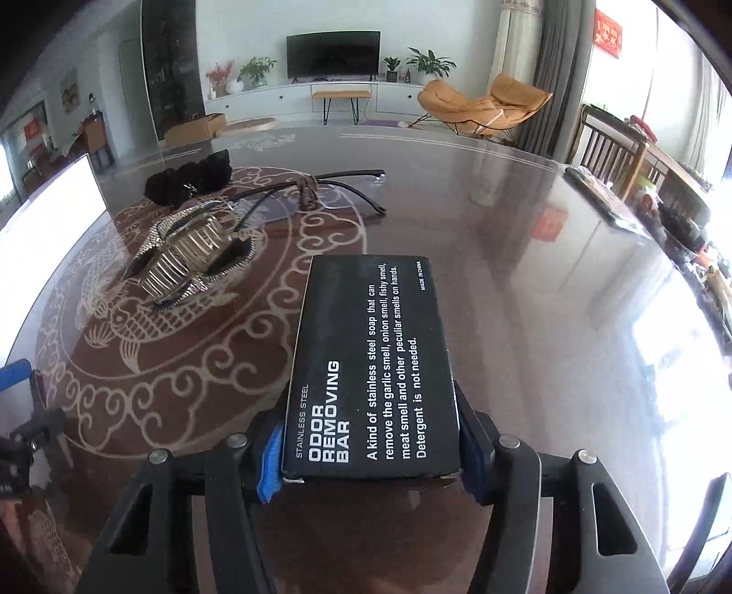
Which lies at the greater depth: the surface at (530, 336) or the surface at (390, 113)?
surface at (390, 113)
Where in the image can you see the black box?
(370, 360)
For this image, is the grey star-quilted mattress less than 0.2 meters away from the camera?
not in frame
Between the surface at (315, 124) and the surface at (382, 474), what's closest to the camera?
surface at (382, 474)
